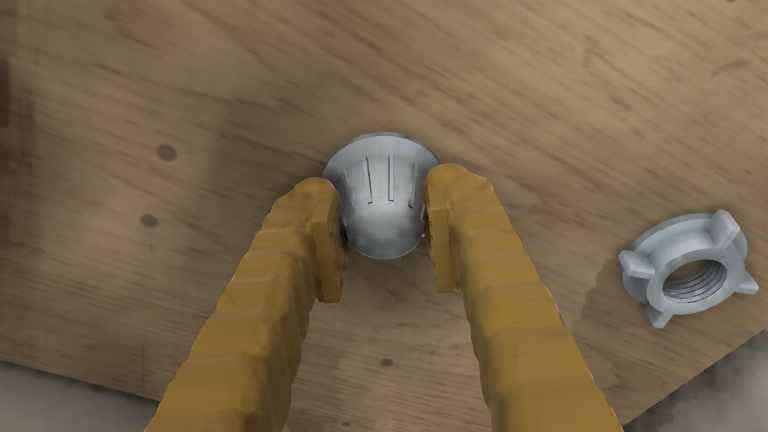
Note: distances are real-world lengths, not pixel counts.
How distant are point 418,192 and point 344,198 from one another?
30 millimetres

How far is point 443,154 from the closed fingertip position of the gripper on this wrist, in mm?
38

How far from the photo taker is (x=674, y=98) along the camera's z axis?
0.740 ft

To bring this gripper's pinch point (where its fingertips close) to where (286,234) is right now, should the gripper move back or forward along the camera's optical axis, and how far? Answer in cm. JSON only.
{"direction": "back", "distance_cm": 4.3}

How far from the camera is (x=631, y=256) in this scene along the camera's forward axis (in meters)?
0.27

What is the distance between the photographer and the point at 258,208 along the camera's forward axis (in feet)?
0.83

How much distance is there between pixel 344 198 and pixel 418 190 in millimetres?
30

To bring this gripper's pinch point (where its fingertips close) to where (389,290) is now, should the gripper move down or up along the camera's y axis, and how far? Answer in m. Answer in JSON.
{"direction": "down", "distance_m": 0.034}

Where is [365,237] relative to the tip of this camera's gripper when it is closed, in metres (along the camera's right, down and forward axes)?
(-0.007, 0.005, -0.013)

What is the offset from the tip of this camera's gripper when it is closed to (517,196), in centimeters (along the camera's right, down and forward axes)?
(5.9, -1.2, 2.0)

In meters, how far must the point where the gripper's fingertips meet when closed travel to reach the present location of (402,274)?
0.06

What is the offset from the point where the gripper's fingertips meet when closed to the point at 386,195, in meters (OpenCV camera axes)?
(0.001, -0.011, -0.016)

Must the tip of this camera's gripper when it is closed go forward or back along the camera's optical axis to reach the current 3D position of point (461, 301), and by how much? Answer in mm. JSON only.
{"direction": "forward", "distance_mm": 62}

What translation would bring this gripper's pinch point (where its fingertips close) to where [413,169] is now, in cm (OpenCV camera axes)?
(1.1, -2.2, -0.4)

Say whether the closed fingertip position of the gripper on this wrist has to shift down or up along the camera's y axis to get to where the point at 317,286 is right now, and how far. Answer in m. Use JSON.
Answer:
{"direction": "down", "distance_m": 0.022}

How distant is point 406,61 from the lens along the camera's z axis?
213 mm

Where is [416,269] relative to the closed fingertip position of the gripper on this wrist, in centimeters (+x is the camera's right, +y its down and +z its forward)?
(1.6, 2.3, 4.6)

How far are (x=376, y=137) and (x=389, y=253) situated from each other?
0.05 m

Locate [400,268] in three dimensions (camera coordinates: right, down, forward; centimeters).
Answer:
(0.8, 2.6, 27.9)

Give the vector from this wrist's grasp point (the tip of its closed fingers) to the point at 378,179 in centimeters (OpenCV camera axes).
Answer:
(-0.2, -1.7, -1.1)
